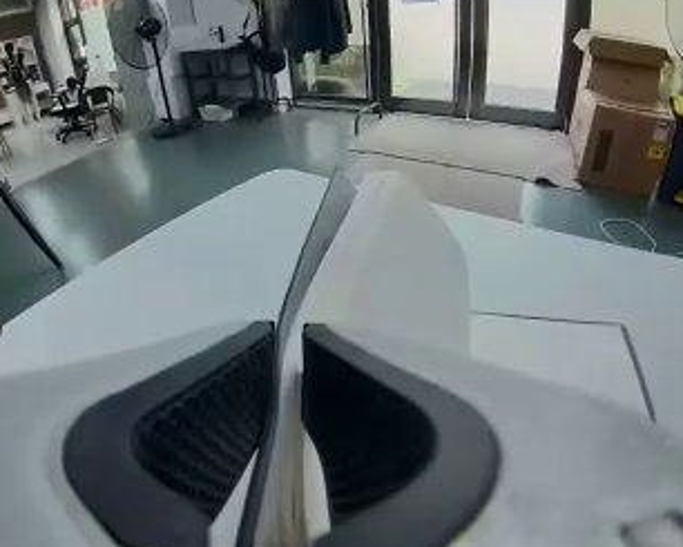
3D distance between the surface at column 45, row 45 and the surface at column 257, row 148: 4.98 m
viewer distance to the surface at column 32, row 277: 1.35 m
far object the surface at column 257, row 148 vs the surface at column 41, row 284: the surface at column 257, row 148
